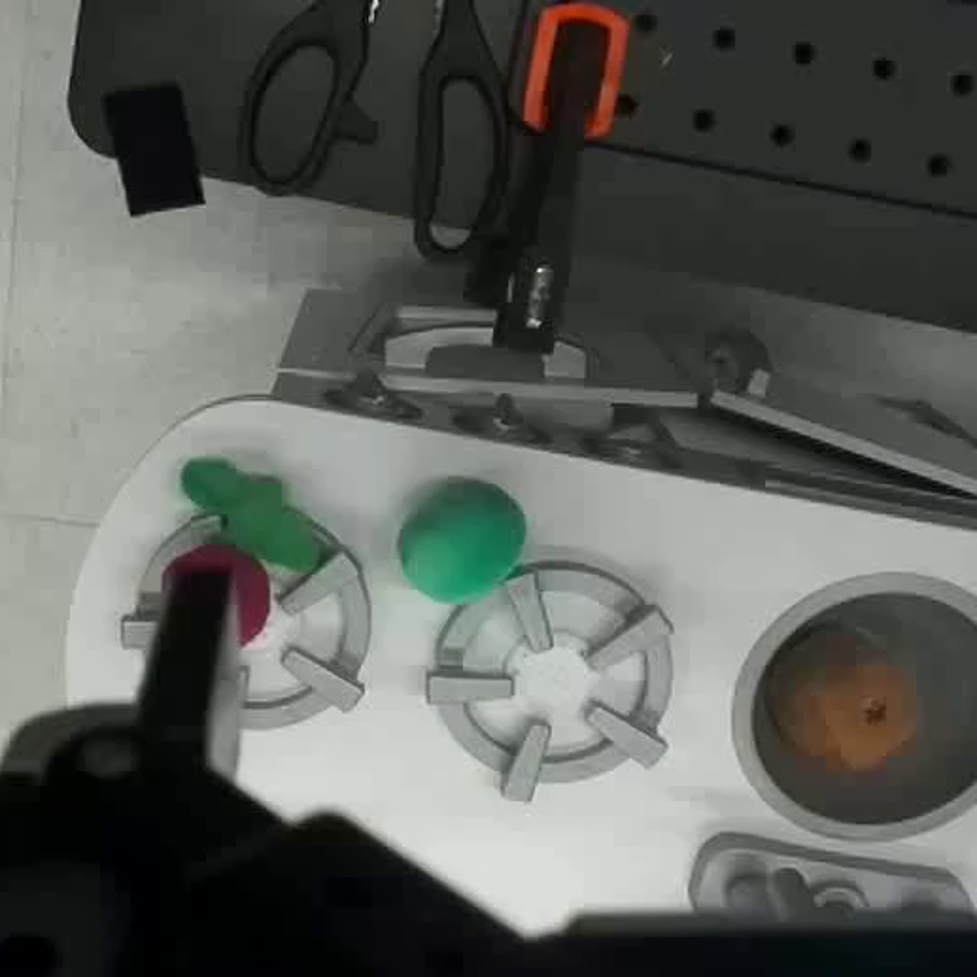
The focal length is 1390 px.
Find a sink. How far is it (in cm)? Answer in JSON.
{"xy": [756, 762], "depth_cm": 78.6}
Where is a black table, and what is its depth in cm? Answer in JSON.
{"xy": [864, 169], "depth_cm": 56.1}
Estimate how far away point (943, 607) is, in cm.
76.8
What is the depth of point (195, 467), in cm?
75.4
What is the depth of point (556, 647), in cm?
76.2
